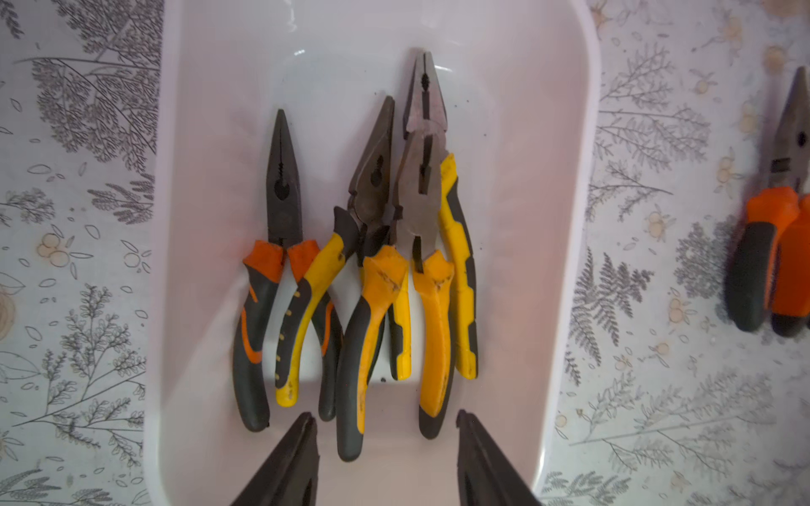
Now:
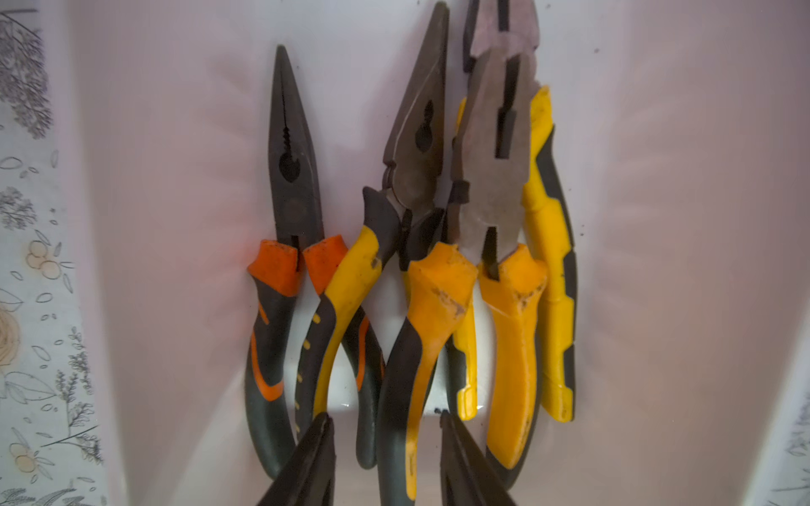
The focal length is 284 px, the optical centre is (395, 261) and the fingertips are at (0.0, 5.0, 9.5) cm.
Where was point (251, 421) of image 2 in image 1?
[236, 379]
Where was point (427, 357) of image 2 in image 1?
[374, 319]
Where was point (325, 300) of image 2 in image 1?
[304, 281]
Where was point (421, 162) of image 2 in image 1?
[374, 193]
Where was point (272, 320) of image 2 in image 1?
[260, 298]
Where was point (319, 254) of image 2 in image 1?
[299, 251]
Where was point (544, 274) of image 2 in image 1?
[452, 269]
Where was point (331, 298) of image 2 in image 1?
[308, 279]
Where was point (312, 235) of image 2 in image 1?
[294, 238]
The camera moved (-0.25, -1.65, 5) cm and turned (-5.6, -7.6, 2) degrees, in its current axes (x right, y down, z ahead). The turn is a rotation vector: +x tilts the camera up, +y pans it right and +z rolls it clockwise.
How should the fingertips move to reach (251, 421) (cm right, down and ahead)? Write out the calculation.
Match in image 1: (236, 379)
Lens distortion: small
With the camera's turn undone = (236, 379) rotated by (5.6, 7.6, -2) degrees = (290, 346)
Shift in y = 346 - 421 = -75 px
Pixels from centre = 346 - 261 = 85 px
Depth = (focal length × move down - pixels from centre × move ahead) / shift = (284 × (-1.65) - 85 × 5) / (-75) = (-468.6 - 425) / (-75) = -893.6 / (-75) = 11.9 cm
Right of the camera ≈ -6.0 cm
Down from the camera ≈ 6.3 cm
From the fingertips = (right, down, depth) - fingertips = (-6.0, 6.3, 11.9) - (0.0, 5.0, 9.5) = (-6.0, 1.3, 2.4) cm
Between the fingers? no
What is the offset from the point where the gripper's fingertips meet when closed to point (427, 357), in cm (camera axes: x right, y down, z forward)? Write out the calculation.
Match in image 1: (374, 319)
Lens distortion: small
With the camera's turn undone = (374, 319) rotated by (5.6, 7.6, -2) degrees = (413, 291)
Shift in y = 291 - 357 = -66 px
Pixels from centre = 291 - 261 = 30 px
Depth = (focal length × move down - pixels from centre × move ahead) / shift = (284 × (-1.65) - 30 × 5) / (-66) = (-468.6 - 150) / (-66) = -618.6 / (-66) = 9.4 cm
Right of the camera ≈ 1.0 cm
Down from the camera ≈ 3.0 cm
From the fingertips = (right, down, depth) - fingertips = (1.0, 3.0, 9.4) - (0.0, 5.0, 9.5) = (1.0, -2.0, -0.1) cm
Between the fingers? no
